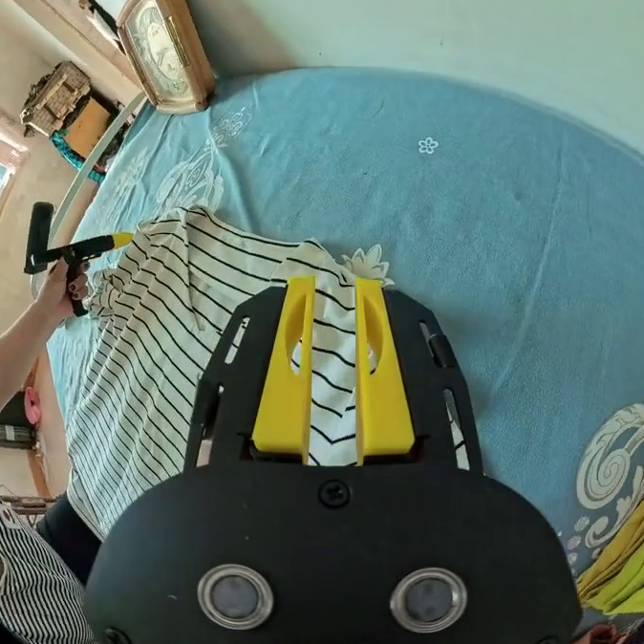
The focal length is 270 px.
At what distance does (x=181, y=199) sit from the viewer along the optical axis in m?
0.537

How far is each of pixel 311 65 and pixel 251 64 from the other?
0.752 feet

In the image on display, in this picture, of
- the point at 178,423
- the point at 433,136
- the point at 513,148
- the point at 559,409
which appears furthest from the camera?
the point at 178,423

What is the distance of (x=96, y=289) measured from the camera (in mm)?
568

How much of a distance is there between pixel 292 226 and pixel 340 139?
0.572ft

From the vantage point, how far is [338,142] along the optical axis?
0.377 m

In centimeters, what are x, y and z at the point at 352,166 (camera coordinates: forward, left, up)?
(35.9, -4.5, 23.5)

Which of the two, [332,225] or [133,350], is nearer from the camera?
[332,225]

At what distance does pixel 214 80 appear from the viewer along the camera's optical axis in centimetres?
55.2

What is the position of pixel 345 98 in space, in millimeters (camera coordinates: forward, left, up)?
(389, -41, 417)

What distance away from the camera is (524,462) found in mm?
220

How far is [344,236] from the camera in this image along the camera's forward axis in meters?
0.347

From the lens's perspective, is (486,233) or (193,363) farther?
(193,363)

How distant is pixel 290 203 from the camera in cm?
39.4

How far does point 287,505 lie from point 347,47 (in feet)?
2.284

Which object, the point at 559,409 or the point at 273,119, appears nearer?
the point at 559,409

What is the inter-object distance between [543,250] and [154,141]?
1.149 meters

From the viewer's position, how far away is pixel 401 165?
1.066 feet

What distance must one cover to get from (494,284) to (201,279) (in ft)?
1.473

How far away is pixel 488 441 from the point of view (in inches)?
9.51

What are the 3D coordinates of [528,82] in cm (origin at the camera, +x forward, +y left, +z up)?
(22.7, -33.1, 36.6)

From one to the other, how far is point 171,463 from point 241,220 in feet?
1.479

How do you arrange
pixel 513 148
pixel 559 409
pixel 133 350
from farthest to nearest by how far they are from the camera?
pixel 133 350 → pixel 513 148 → pixel 559 409
